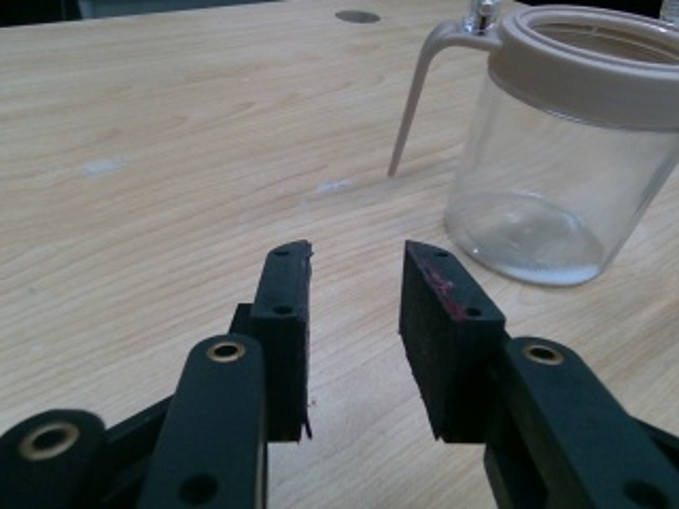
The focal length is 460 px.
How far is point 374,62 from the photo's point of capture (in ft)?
1.309

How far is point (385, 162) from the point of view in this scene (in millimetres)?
274

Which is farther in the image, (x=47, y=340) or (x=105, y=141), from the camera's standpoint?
(x=105, y=141)

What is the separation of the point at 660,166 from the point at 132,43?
0.393m

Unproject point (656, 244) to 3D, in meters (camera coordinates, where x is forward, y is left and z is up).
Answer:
(0.238, -0.158, 0.005)

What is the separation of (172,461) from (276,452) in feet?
0.319

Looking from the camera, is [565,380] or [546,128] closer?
[565,380]

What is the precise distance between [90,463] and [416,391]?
0.124 metres

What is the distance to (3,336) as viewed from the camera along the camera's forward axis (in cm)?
15.8

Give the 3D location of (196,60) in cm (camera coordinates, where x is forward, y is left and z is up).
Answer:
(37.0, 11.8, 15.9)

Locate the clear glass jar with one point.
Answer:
[563, 158]

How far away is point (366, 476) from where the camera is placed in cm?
13.7

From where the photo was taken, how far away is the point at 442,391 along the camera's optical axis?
0.080m

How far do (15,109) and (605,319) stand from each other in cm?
35.1

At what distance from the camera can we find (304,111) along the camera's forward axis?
0.317m

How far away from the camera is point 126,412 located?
0.467 ft

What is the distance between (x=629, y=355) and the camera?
18.2cm

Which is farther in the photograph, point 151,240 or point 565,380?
point 151,240
